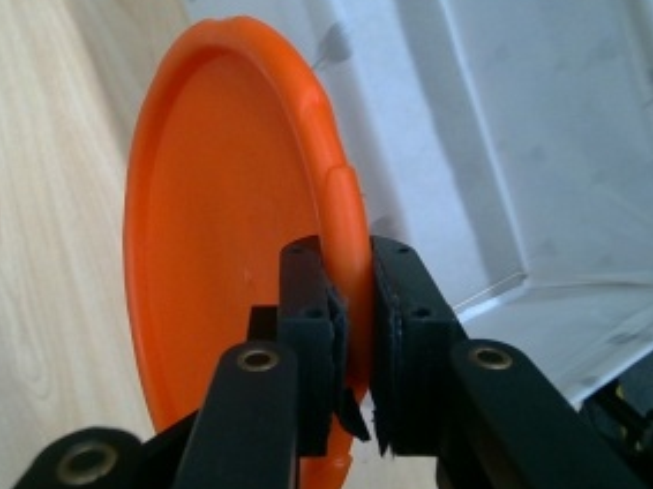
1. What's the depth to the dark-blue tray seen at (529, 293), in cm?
I'd need a view that shows the dark-blue tray, and this one doesn't.
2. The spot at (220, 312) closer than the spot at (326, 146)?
Nope
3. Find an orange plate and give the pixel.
(220, 243)
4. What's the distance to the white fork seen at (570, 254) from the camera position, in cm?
I can't see the white fork here.
